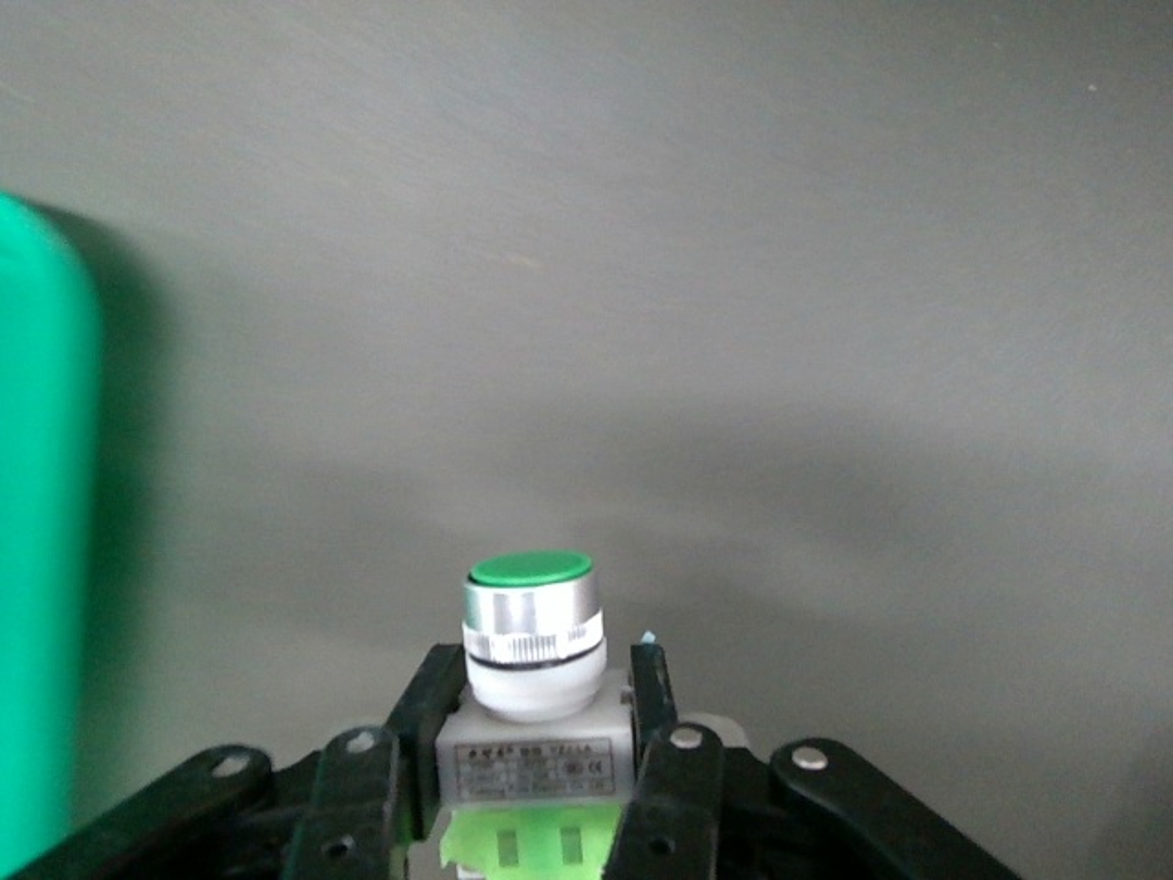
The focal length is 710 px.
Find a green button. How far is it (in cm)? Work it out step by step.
Location: (539, 567)
Opposite edges: (473, 568), (591, 568)
Size in the image = 591 - 473 = 118 px
Physical size ≈ 2.5 cm
Depth = focal length * physical size / size in the image = 710 * 2.5 / 118 = 15.0 cm
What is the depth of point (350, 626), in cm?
24.3
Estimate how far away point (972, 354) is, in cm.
21.6
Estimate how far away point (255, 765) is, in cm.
10.9
